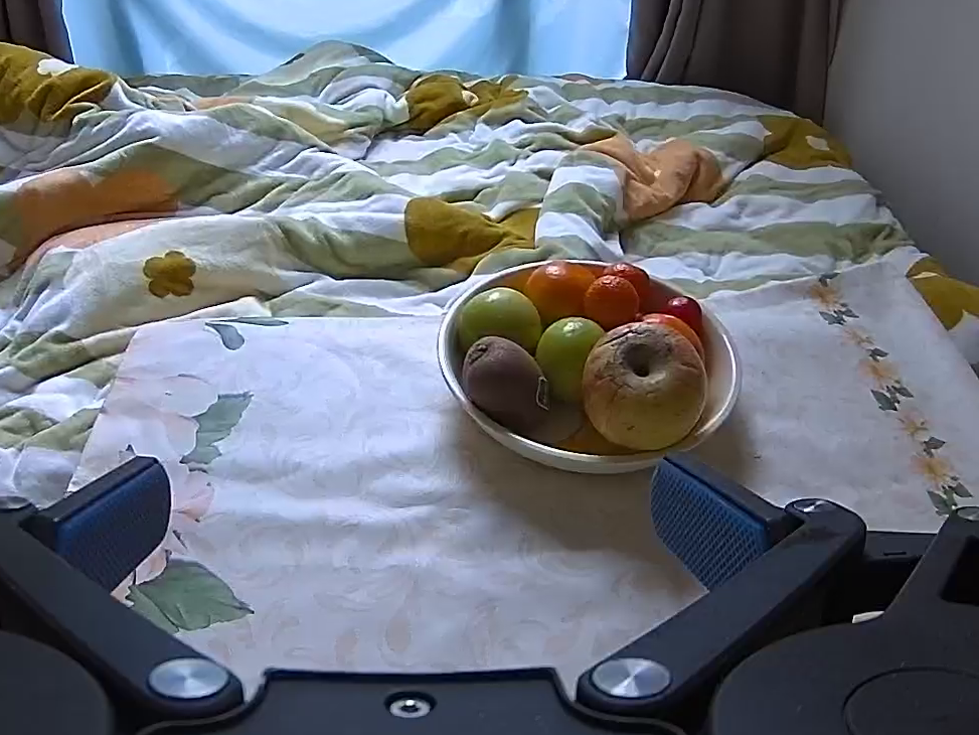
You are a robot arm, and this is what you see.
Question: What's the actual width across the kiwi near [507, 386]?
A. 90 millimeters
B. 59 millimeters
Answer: B.

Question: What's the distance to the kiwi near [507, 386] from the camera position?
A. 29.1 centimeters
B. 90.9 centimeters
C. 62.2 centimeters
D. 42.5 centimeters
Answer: D.

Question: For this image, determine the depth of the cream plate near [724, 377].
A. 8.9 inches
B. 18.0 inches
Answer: B.

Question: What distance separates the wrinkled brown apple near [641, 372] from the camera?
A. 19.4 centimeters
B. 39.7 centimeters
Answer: B.

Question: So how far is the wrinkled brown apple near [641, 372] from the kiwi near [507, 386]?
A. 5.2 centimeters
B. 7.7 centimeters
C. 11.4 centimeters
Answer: B.

